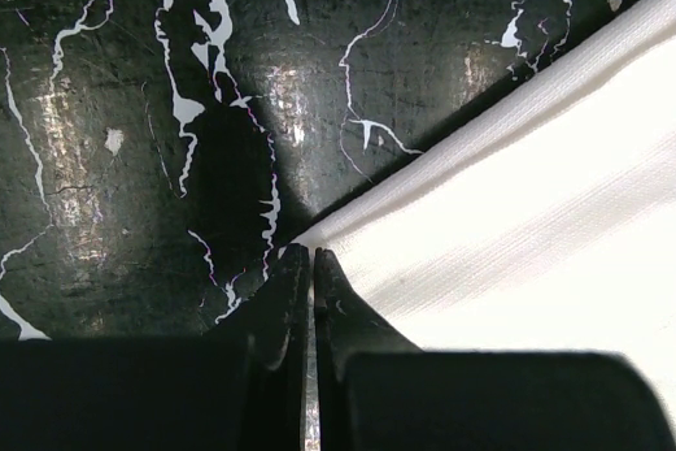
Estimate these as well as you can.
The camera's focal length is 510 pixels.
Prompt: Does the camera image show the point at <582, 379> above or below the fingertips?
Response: below

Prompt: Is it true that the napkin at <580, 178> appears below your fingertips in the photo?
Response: no

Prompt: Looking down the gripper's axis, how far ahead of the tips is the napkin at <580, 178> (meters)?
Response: 0.028 m

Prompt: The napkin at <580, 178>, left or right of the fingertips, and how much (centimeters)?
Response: right: 8.5 cm

